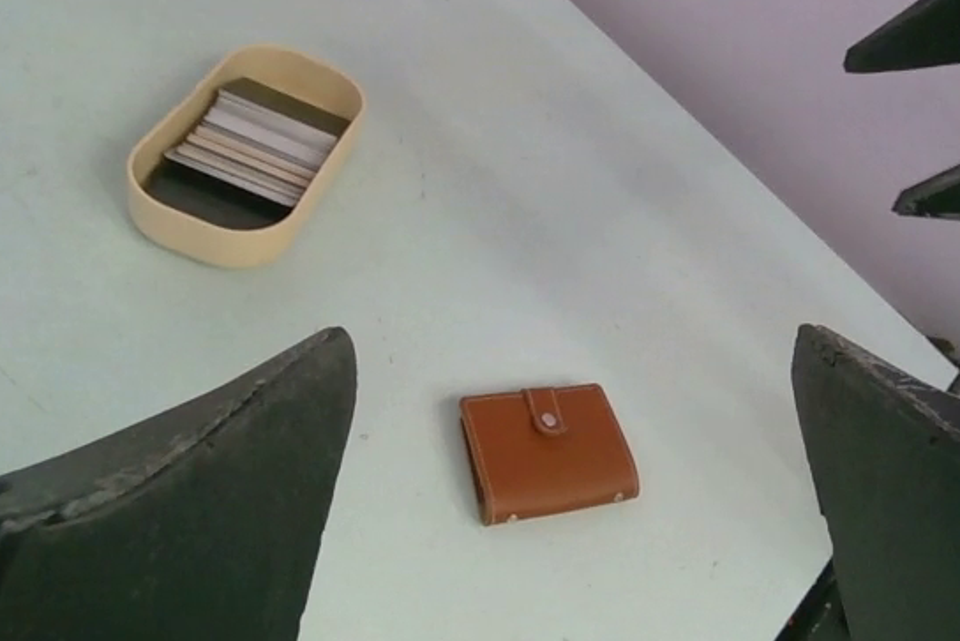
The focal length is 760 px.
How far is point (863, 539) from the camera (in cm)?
11.2
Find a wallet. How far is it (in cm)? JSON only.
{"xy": [547, 447], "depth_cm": 46.5}
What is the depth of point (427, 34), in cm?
73.1
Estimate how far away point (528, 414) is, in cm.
47.5
